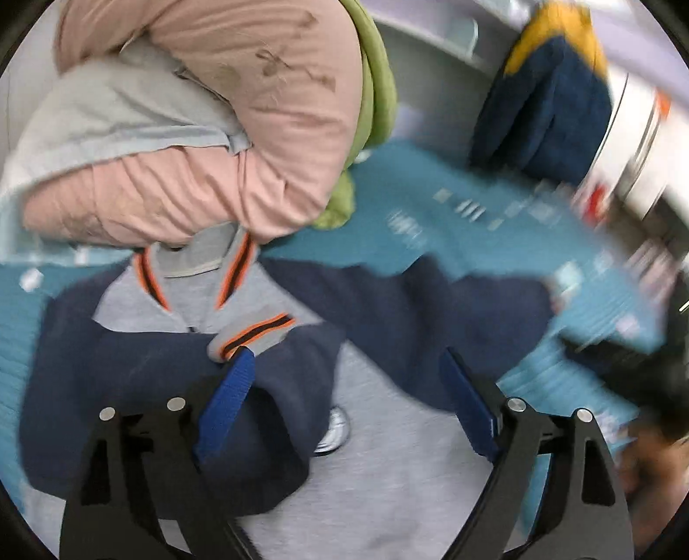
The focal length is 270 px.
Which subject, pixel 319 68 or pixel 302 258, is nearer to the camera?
pixel 319 68

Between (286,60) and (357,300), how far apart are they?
253mm

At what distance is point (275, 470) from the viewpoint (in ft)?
0.50

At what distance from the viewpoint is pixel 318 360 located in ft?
0.72

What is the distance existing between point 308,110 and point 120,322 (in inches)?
10.14

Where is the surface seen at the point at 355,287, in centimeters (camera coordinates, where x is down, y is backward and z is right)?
(0.8, -30.2, 1.3)

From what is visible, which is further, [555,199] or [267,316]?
[555,199]

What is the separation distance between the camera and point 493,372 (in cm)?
25.7

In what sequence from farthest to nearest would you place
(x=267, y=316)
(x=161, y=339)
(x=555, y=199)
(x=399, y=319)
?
(x=555, y=199), (x=399, y=319), (x=267, y=316), (x=161, y=339)

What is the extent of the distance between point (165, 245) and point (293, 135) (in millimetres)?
169

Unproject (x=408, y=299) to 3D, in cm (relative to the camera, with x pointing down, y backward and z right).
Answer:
(2.2, -30.6, 7.4)

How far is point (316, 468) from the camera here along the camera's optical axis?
163 millimetres

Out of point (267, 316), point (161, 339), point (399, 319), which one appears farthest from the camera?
point (399, 319)

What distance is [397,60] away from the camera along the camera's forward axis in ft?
2.04

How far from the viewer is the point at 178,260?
0.24 metres

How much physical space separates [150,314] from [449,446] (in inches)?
11.47

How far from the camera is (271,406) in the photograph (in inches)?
7.25

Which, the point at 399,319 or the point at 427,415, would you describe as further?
the point at 399,319

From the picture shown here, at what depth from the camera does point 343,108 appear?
0.23 meters

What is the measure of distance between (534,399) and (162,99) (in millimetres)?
534

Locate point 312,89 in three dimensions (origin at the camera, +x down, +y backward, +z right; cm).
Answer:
(-17.3, -20.1, -3.0)

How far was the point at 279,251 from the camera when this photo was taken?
317 mm

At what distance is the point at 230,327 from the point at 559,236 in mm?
998
